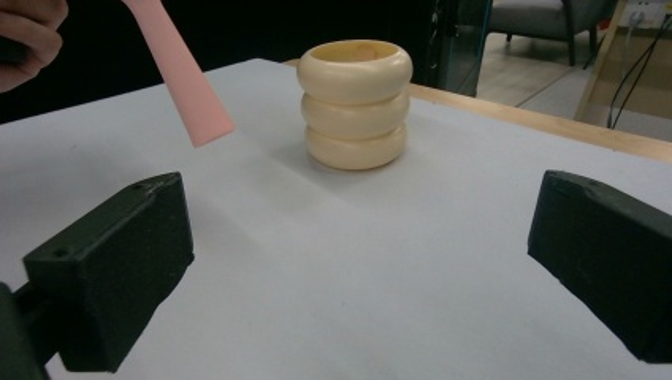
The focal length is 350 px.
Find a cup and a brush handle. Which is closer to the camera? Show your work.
Cup: pixel (355, 102), depth ≈ 28.4 cm
Brush handle: pixel (181, 78), depth ≈ 21.6 cm
Depths: 21.6 < 28.4
Closer: brush handle
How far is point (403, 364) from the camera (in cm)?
17.4
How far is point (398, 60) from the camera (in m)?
0.282
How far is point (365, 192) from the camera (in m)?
0.297
